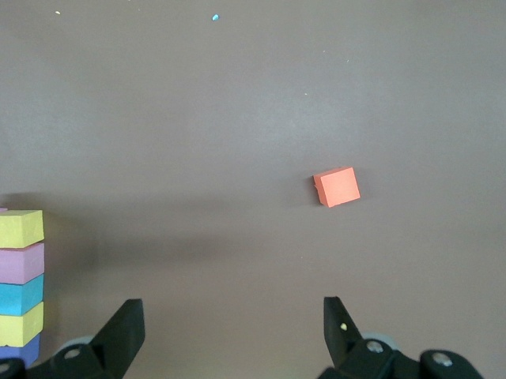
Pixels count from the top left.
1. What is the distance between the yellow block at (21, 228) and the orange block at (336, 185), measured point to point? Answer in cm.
57.2 cm
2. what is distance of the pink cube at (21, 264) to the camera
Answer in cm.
55.8 cm
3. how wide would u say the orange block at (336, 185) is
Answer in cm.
7.1 cm
